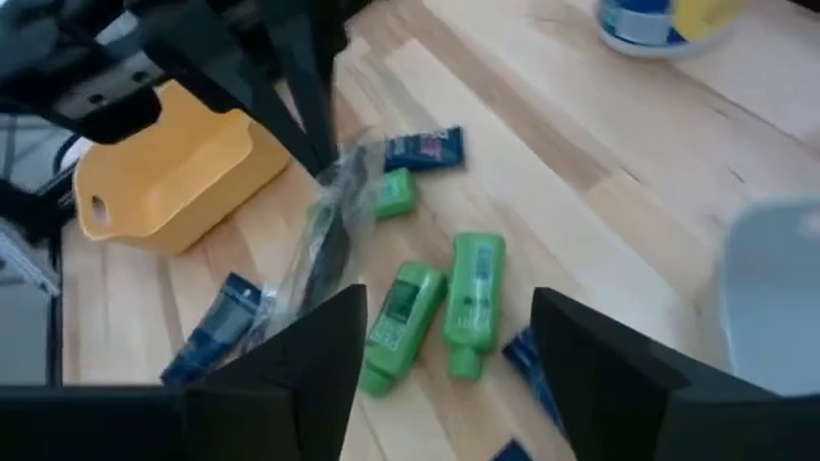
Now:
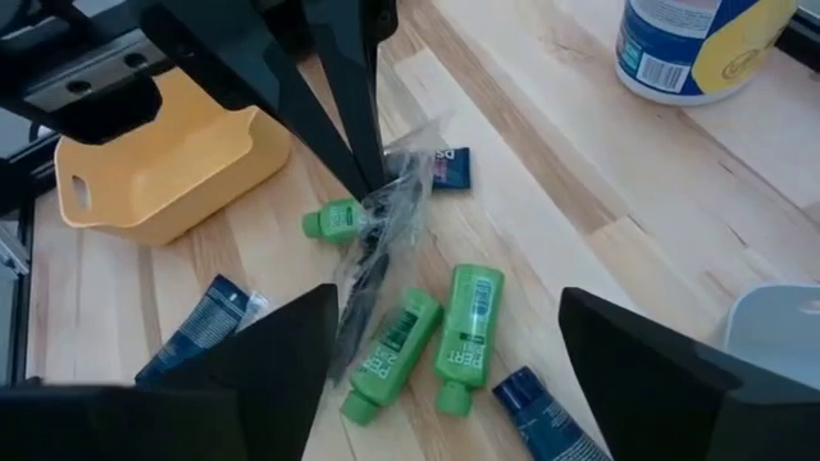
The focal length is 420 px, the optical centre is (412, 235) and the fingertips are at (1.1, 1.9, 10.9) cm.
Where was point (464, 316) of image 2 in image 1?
[467, 283]
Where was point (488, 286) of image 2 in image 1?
[489, 251]
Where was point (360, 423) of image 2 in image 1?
[376, 396]
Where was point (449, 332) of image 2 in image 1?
[454, 299]
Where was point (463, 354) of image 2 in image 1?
[469, 319]
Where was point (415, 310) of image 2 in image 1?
[418, 282]
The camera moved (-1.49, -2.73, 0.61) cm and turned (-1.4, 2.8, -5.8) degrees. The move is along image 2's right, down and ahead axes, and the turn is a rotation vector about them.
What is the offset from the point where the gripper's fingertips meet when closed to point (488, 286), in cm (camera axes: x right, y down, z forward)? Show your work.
In image 1: (489, 251)
Lens distortion: small
Corrected for the turn = (489, 251) rotated by (1.4, -2.8, 5.8) degrees = (466, 247)
Disparity in y = 247 − 286 = -39 px
Pixels from centre = 247 − 235 = 12 px
Depth = (focal length × move down − pixels from centre × move ahead) ÷ disparity = (420 × (-2.73) − 12 × 0.61) ÷ (-39) = (-1146.6 − 7.32) ÷ (-39) = -1153.92 ÷ (-39) = 29.6 cm
Right of the camera = (x − centre x) × depth ÷ focal length = (488 − 412) × 29.6 ÷ 420 = 5.4 cm
Down from the camera = (y − centre y) × depth ÷ focal length = (286 − 235) × 29.6 ÷ 420 = 3.6 cm
From the fingertips = (right, down, depth) − fingertips = (5.4, 3.6, 29.6) − (1.1, 1.9, 10.9) = (4.3, 1.7, 18.7) cm
If I closed now, would that point be between the fingertips? no
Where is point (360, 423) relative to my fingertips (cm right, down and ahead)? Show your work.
In image 1: (376, 396)
Lens distortion: small
Corrected for the turn = (376, 396) rotated by (1.4, -2.8, 5.8) degrees = (340, 380)
Disparity in y = 380 − 423 = -43 px
Pixels from centre = 380 − 235 = 145 px
Depth = (focal length × move down − pixels from centre × move ahead) ÷ disparity = (420 × (-2.73) − 145 × 0.61) ÷ (-43) = (-1146.6 − 88.45) ÷ (-43) = -1235.05 ÷ (-43) = 28.7 cm
Right of the camera = (x − centre x) × depth ÷ focal length = (360 − 412) × 28.7 ÷ 420 = -3.6 cm
Down from the camera = (y − centre y) × depth ÷ focal length = (423 − 235) × 28.7 ÷ 420 = 12.8 cm
From the fingertips = (right, down, depth) − fingertips = (-3.6, 12.8, 28.7) − (1.1, 1.9, 10.9) = (-4.7, 10.9, 17.8) cm
If I closed now, would that point be between the fingertips? no
